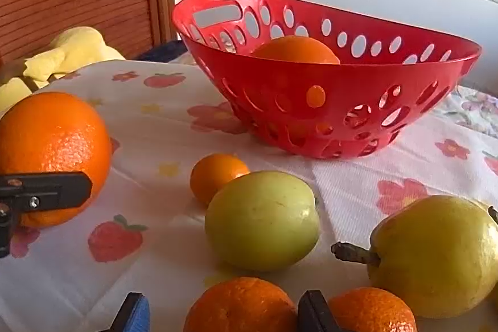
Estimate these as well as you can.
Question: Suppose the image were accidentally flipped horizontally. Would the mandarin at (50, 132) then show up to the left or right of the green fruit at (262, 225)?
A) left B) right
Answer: B) right

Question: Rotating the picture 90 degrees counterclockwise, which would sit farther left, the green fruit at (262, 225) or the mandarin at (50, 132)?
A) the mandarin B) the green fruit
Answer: A) the mandarin

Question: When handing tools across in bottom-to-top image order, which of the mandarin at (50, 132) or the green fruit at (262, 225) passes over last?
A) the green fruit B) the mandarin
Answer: B) the mandarin

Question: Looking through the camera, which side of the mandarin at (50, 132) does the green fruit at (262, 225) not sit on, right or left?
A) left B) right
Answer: A) left

